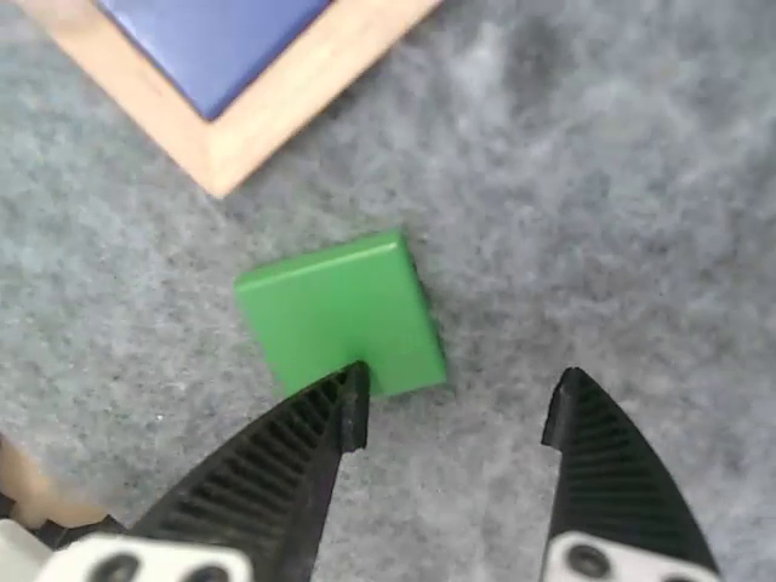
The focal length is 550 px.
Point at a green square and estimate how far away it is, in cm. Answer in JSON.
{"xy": [340, 313], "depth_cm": 11.6}
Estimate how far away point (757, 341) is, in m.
0.120
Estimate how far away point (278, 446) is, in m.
0.100
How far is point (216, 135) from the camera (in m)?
0.100
